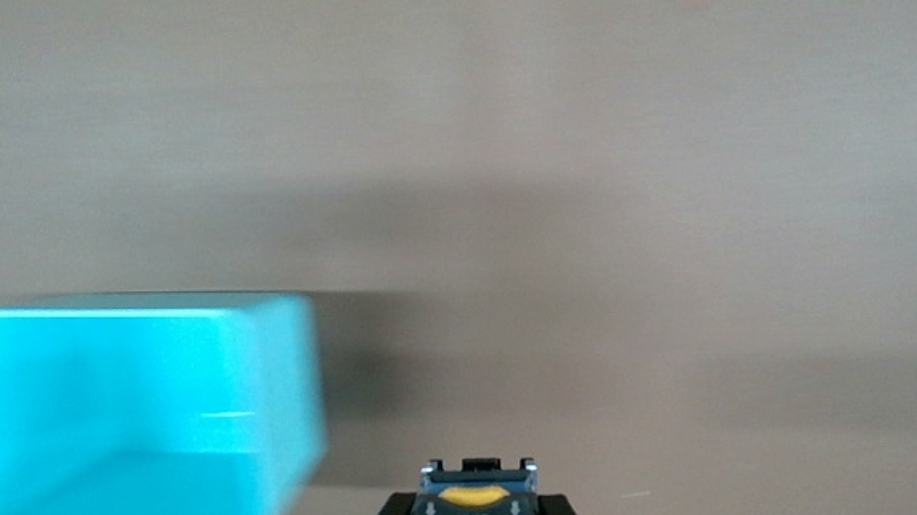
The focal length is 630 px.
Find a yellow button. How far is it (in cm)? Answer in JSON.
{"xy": [485, 496], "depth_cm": 14.2}
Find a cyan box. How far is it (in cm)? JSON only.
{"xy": [163, 412], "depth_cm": 35.8}
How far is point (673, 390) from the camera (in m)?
0.32
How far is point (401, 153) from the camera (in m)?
0.32
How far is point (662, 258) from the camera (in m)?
0.31
